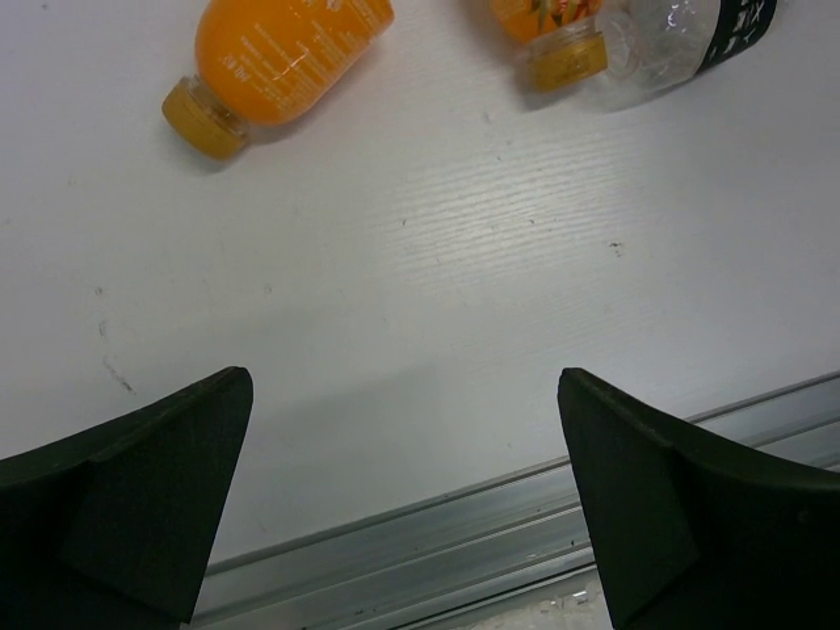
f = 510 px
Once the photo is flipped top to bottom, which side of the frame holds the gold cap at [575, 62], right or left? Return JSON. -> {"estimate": "right"}
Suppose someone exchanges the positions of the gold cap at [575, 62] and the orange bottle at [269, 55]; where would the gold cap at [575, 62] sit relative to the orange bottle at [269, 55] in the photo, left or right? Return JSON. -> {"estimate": "left"}
